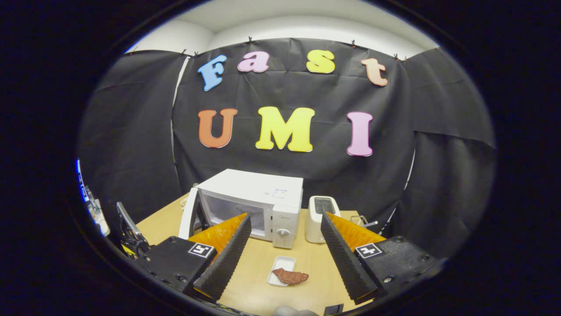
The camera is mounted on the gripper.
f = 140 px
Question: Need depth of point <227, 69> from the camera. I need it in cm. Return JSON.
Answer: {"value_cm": 78}

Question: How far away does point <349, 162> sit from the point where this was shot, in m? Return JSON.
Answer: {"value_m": 0.78}

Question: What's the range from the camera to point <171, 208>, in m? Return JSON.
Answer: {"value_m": 0.59}

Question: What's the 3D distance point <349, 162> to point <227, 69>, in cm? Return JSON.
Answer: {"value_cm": 115}

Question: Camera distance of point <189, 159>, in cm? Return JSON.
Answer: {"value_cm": 95}

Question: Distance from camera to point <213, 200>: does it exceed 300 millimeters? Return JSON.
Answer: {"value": true}

